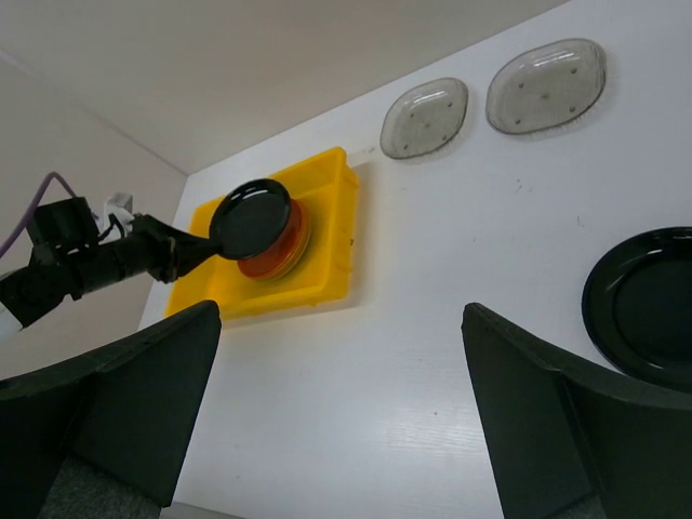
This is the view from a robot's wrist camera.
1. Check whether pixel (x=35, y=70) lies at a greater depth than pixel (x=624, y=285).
yes
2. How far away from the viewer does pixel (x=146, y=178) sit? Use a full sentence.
Looking through the camera, pixel (x=146, y=178) is about 97.6 centimetres away.
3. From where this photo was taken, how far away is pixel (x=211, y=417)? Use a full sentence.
In camera coordinates, pixel (x=211, y=417) has a depth of 65.5 centimetres.
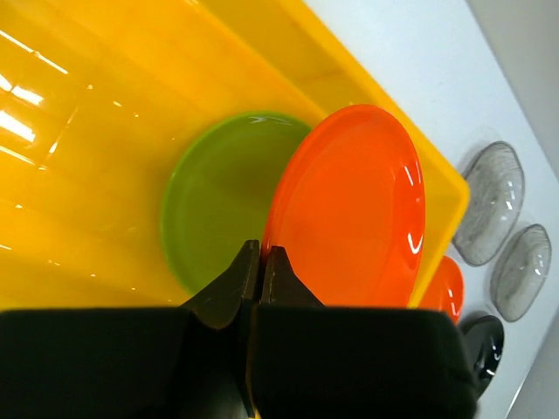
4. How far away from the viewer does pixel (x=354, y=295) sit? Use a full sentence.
Looking through the camera, pixel (x=354, y=295) is about 21.3 centimetres away.
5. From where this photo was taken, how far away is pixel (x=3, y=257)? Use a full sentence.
In camera coordinates, pixel (x=3, y=257) has a depth of 18.9 centimetres.
